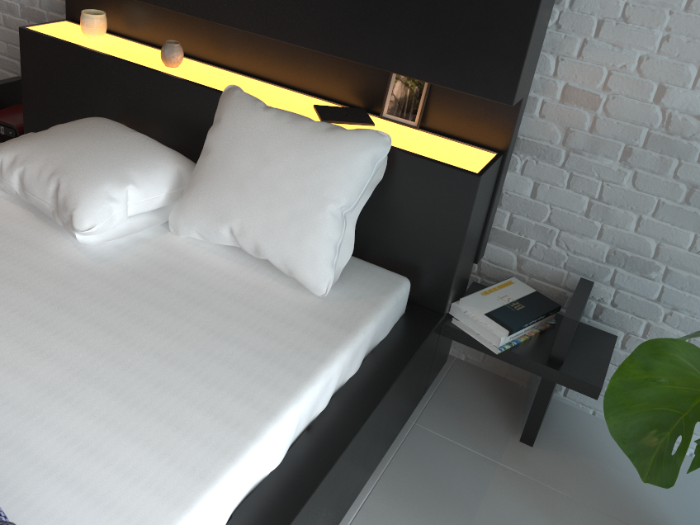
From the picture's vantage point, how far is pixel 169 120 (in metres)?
2.26

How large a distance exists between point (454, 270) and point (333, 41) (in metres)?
0.73

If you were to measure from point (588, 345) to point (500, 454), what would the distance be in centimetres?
40

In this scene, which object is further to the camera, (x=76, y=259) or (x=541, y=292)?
(x=541, y=292)

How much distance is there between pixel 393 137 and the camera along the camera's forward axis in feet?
6.65

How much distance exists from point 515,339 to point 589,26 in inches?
34.1

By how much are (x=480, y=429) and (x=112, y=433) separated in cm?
119

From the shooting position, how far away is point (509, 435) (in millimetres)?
2214

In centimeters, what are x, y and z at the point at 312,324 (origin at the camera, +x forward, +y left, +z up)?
(178, 9, -15)

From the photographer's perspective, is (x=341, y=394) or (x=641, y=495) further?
(x=641, y=495)

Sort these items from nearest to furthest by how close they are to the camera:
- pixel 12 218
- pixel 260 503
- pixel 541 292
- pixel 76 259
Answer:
pixel 260 503
pixel 76 259
pixel 12 218
pixel 541 292

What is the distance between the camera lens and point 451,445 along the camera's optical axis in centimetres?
214

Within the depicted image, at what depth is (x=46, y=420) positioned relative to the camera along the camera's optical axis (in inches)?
54.3

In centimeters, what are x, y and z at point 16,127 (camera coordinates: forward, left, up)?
(265, 125, 50)

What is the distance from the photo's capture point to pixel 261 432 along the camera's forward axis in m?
1.45

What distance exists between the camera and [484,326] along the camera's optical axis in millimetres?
2045

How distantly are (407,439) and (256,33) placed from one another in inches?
49.8

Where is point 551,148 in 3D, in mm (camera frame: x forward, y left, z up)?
(2069, -568, 324)

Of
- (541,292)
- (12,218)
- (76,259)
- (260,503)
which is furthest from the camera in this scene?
(541,292)

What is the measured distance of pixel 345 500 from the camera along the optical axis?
1.77 metres

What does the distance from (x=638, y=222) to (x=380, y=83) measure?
83 centimetres

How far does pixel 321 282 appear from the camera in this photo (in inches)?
73.0

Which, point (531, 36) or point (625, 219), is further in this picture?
point (625, 219)
